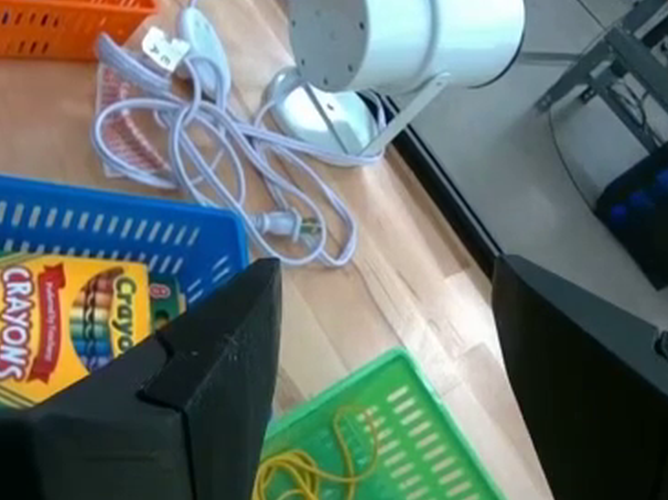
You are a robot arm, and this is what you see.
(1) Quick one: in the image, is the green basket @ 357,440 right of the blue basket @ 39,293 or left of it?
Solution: right
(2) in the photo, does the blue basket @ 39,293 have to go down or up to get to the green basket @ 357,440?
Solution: down
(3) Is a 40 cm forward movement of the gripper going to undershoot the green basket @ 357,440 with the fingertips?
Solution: no
